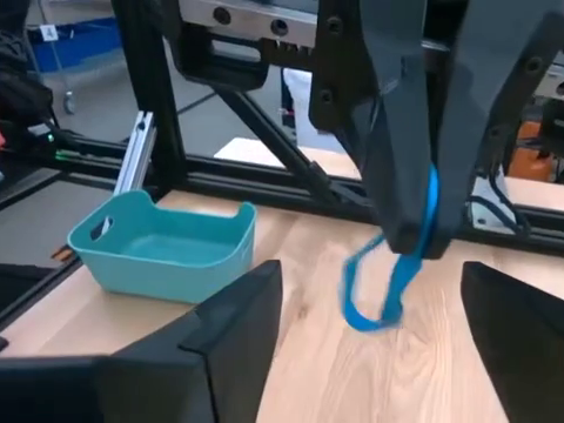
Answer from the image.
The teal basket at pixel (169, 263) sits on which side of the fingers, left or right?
Left.

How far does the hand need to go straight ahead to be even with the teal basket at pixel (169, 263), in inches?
7.0 inches.

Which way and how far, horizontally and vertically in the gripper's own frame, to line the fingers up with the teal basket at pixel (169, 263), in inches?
Left: 5.8 inches, down: 3.6 inches.

